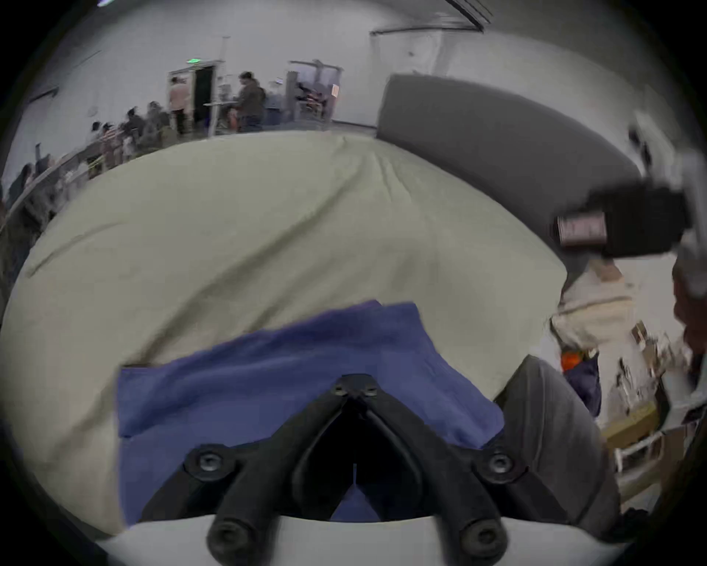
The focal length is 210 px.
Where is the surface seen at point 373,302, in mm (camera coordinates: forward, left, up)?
(218, -20, -19)

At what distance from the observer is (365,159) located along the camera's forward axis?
64.8cm

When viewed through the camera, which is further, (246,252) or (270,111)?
(270,111)

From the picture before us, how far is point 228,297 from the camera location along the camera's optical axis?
192 mm

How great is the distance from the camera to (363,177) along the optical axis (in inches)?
19.77

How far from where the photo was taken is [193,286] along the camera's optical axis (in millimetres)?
188

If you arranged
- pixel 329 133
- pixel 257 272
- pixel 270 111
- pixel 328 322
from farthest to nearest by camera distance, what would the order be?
pixel 270 111
pixel 329 133
pixel 257 272
pixel 328 322

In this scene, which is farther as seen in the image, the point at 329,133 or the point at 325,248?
the point at 329,133

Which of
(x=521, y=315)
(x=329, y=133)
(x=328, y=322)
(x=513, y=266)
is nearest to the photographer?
(x=328, y=322)

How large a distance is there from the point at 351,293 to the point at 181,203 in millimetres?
384

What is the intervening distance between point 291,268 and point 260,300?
56 mm

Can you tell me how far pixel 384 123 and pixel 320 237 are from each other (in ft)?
4.277

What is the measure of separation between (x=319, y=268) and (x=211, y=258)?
0.140m

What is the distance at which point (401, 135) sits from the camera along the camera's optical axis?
1.024 metres

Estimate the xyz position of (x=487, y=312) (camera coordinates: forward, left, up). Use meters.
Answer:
(0.256, -0.189, -0.041)

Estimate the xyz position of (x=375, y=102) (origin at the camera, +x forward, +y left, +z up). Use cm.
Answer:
(567.3, -75.7, 653.1)

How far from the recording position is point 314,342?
16.0 cm

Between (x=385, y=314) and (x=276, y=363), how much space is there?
3.96 inches

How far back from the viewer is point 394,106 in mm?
984

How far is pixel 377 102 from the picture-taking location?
573.3 centimetres

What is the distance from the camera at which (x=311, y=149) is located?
0.668 m

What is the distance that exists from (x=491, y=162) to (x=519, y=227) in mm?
326

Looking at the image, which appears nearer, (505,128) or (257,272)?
(257,272)
